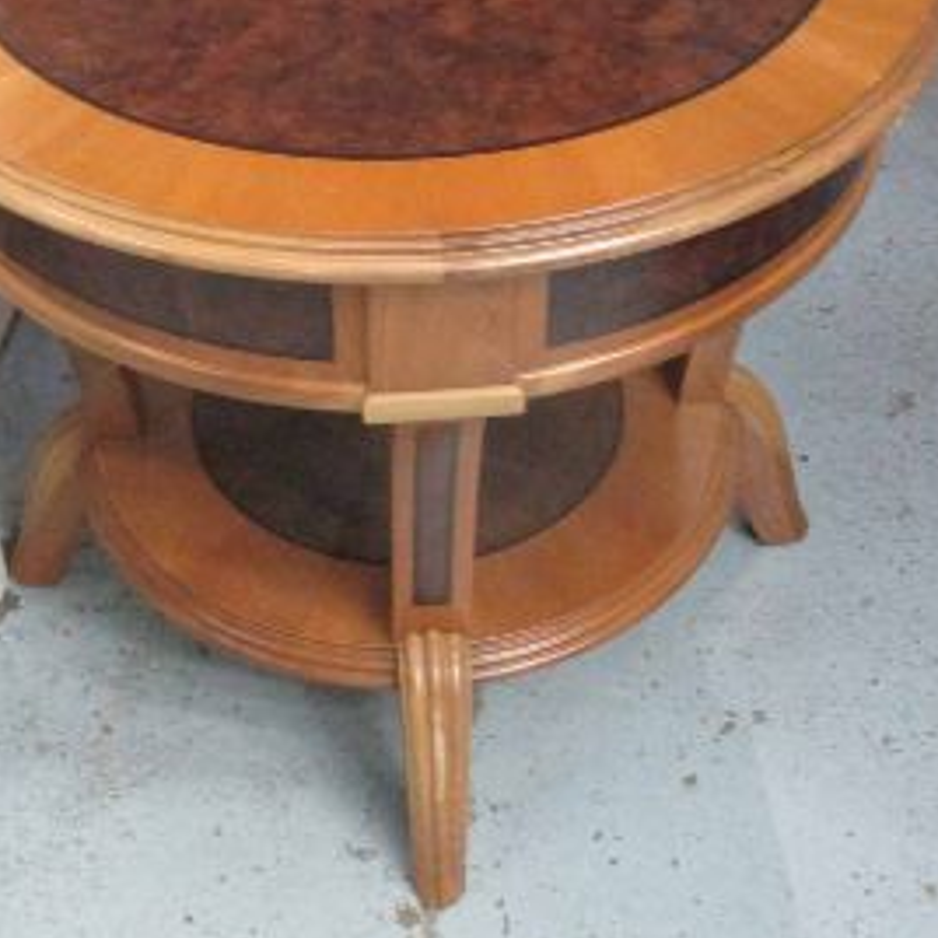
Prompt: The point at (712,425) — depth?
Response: Roughly 168 cm.

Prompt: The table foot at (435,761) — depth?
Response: Roughly 148 cm.

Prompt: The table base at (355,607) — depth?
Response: Roughly 152 cm.

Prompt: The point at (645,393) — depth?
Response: Roughly 170 cm.

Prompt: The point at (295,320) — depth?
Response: Roughly 125 cm.

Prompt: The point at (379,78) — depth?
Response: Roughly 128 cm.

